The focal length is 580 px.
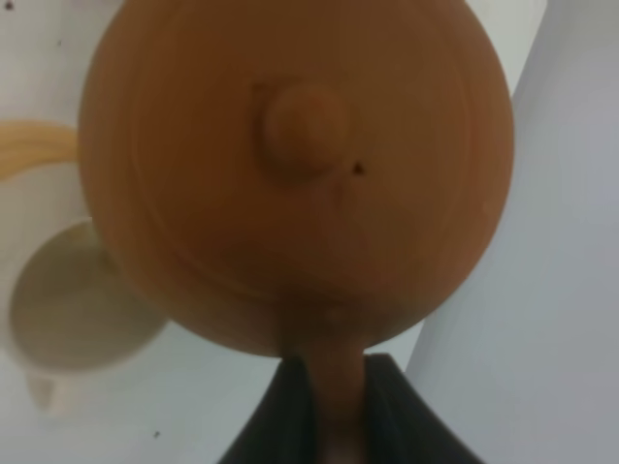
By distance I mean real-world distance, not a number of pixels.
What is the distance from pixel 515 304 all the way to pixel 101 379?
0.288m

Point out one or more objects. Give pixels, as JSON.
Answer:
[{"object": "brown teapot", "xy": [290, 194]}]

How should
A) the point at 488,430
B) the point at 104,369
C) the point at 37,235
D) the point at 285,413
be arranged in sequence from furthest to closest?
the point at 488,430
the point at 104,369
the point at 37,235
the point at 285,413

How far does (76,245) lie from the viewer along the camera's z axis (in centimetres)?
18.5

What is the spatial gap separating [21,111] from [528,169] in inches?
12.73

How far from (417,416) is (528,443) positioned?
1.226ft

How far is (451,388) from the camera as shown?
0.447m

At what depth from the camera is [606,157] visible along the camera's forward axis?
0.367 m

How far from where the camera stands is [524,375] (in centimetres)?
41.3

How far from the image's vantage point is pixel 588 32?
1.180 feet

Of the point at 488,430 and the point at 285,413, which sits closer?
the point at 285,413

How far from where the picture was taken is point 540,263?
1.309 feet

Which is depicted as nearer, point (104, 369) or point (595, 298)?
point (104, 369)

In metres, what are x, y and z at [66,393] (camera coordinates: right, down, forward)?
(-0.074, 0.049, 0.179)

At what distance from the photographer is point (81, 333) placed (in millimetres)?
178

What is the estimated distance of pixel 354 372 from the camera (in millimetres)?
100

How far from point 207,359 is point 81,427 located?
0.198 feet

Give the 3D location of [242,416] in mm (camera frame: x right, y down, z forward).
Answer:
(-36, 98, 310)
